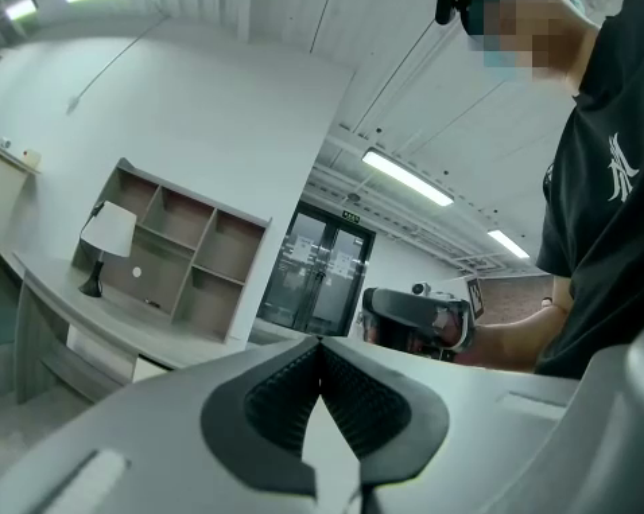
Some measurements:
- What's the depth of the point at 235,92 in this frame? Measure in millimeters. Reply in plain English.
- From the lens, the point at 235,92 is about 1048 mm away.
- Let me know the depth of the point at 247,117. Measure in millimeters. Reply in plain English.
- Relative to the camera, the point at 247,117 sits at a depth of 1060 mm.
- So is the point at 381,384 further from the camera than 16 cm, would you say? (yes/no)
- No.
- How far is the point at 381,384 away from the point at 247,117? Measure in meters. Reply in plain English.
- Measured point to point, the point at 381,384 and the point at 247,117 are 1.436 m apart.
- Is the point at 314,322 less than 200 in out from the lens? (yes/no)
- Yes.
